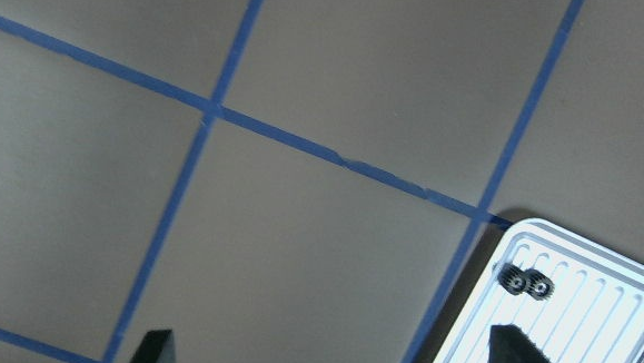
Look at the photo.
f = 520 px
Is the small dark toothed bearing gear at pixel 541,287 inside 20 cm of the manipulator's finger tips?
Answer:
no
